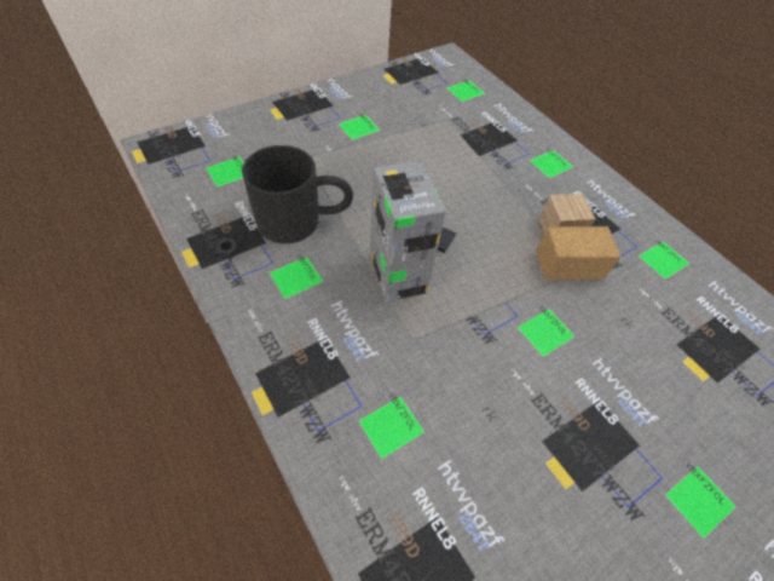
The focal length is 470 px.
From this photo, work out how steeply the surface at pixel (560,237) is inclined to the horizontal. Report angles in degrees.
0°
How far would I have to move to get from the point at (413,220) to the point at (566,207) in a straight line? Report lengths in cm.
21.6 centimetres
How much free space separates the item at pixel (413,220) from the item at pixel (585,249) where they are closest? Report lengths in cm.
12.8 centimetres
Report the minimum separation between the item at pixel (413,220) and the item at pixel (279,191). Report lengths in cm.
4.6 centimetres
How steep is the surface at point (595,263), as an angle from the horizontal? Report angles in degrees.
89°
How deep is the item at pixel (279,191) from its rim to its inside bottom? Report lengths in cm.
6.6 centimetres
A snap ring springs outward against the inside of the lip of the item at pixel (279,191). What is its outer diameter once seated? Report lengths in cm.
6.6 centimetres
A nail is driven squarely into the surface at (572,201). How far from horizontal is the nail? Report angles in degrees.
90°
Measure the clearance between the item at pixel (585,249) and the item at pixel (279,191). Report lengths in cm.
20.4 centimetres
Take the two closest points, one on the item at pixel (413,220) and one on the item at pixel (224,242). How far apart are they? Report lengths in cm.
13.8 centimetres
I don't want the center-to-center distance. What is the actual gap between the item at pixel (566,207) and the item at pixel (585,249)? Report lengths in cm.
0.9 centimetres
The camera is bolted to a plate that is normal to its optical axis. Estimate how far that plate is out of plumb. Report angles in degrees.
55°
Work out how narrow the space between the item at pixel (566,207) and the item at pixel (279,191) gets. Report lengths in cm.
21.4 centimetres
